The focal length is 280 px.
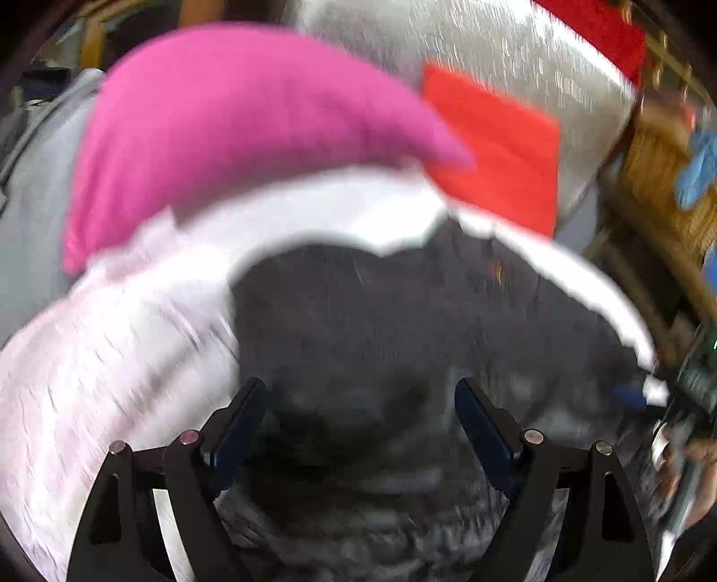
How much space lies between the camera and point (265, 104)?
0.186m

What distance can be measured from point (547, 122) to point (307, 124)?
0.623m

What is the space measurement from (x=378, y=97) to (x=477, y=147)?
1.304 ft

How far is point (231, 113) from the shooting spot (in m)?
0.173

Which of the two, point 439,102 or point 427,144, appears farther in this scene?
point 439,102

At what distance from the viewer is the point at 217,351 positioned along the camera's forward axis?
14.5cm

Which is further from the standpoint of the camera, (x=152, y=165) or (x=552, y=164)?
(x=552, y=164)

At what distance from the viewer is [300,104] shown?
0.205 metres

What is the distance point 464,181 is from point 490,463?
0.587 meters

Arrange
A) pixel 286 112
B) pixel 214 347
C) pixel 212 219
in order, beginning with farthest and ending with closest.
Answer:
pixel 212 219, pixel 286 112, pixel 214 347

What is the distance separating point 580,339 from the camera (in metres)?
0.225

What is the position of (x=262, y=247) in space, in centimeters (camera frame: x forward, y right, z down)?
(22.7, -8.4, -5.1)

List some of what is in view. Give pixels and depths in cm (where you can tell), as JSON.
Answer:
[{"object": "pink pillow", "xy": [233, 130], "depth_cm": 18.5}, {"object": "black jacket", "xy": [403, 323]}]

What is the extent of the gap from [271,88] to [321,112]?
58 mm

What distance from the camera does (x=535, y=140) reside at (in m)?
0.462

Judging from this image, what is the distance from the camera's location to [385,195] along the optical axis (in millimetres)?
328

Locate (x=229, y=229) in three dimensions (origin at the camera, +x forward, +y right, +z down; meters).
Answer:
(0.237, -0.124, -0.073)

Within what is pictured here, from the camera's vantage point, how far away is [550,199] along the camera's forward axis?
1.640 feet
